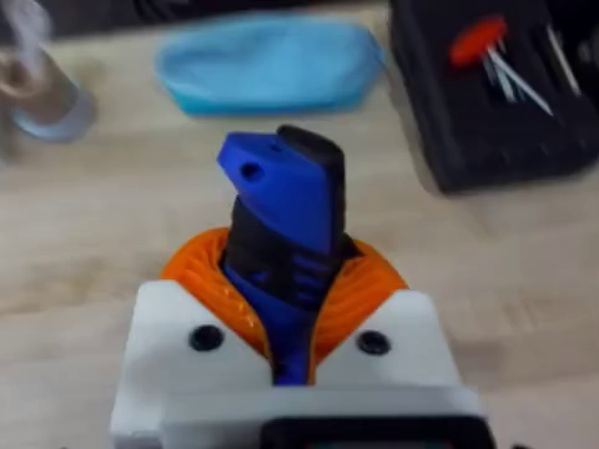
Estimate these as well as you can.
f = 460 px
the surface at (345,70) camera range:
47.1 cm
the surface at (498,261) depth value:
47.6 cm
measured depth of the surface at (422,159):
51.0 cm
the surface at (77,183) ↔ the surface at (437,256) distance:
38.4 cm
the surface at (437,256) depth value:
47.4 cm
